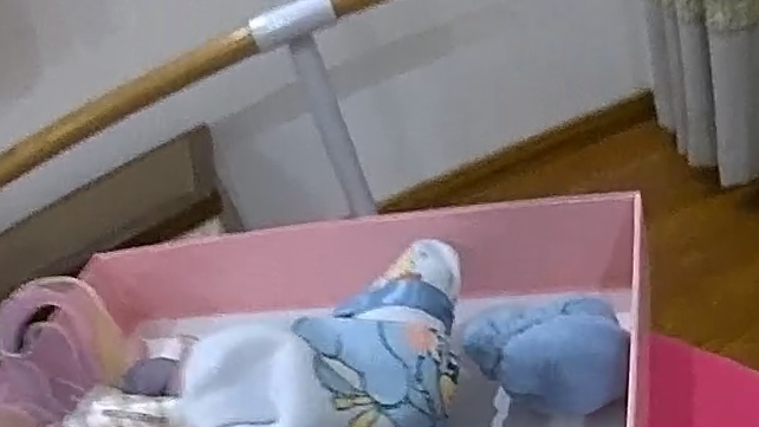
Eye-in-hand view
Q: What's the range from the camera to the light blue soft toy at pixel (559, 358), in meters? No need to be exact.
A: The depth of the light blue soft toy at pixel (559, 358) is 0.24 meters.
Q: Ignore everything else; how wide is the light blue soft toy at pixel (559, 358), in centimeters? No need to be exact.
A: The light blue soft toy at pixel (559, 358) is roughly 5 centimeters across.
